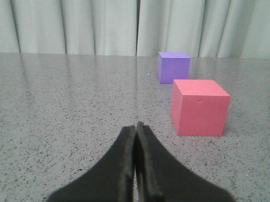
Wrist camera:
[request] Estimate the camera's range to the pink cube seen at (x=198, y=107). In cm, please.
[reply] Around 26.3 cm.
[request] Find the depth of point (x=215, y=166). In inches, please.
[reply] 9.0 in.
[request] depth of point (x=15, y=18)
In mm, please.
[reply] Estimated at 666 mm.
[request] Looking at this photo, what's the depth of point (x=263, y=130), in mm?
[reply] The camera is 298 mm from point (x=263, y=130).
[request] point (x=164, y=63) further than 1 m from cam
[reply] no
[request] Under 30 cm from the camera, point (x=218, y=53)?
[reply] no
